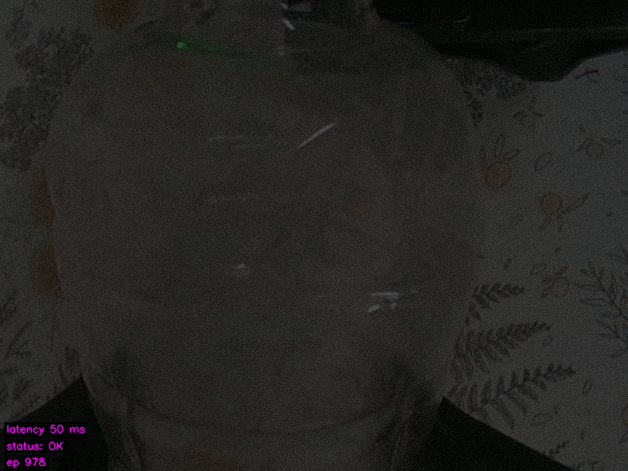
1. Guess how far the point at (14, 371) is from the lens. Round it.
14 inches
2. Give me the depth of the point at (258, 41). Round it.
4 inches
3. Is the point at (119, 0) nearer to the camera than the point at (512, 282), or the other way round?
the point at (512, 282)
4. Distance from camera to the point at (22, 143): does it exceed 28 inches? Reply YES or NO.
NO
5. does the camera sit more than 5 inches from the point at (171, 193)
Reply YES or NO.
NO
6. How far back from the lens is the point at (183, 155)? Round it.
4 inches
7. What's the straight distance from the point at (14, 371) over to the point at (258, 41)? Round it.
12 inches
